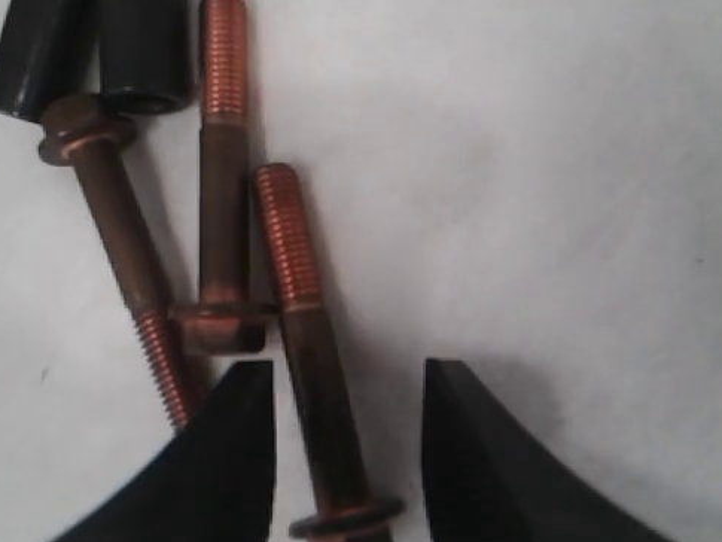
Question: Please report how much more distance separates the camera from pixel (x=149, y=410) than from pixel (x=524, y=145). Measure in cm. Roughly is fine.
Answer: Just about 2 cm.

Question: distance camera pixel (x=576, y=478)
Measure in cm. Roughly is fine.
Answer: I'd estimate 8 cm.

Question: Determine the distance from pixel (x=200, y=538) to pixel (x=576, y=478). Measure in cm. Roughly is fine.
Answer: Best guess: 4 cm.

Question: How far is pixel (x=408, y=174) from where the picture was taken (cm)? Roughly is fine.
Answer: Close to 13 cm.

Question: Identify the one closer to the camera: pixel (x=469, y=295) or pixel (x=21, y=490).
Answer: pixel (x=469, y=295)

Question: is pixel (x=200, y=538) further away than 5 cm from cam
Answer: Yes

